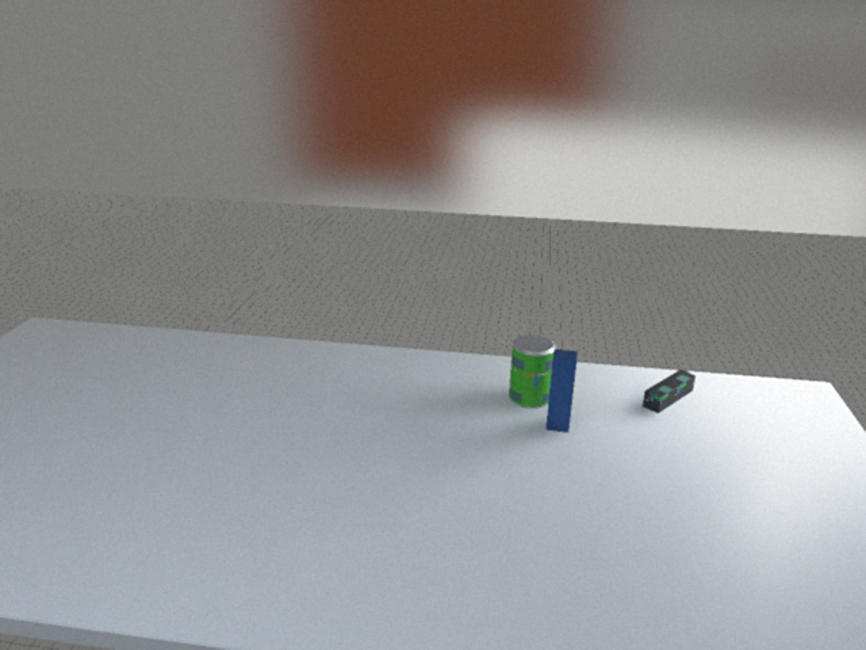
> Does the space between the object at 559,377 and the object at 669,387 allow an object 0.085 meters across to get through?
Yes.
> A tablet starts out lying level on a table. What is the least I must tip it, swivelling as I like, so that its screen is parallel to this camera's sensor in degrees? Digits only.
65
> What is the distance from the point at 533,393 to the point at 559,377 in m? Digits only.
0.099
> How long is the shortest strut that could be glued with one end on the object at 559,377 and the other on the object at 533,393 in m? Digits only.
0.032
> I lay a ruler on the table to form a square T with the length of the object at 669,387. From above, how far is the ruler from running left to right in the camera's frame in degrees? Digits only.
47
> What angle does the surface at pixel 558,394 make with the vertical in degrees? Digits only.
0
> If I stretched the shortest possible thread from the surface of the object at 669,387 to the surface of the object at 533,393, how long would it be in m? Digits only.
0.158
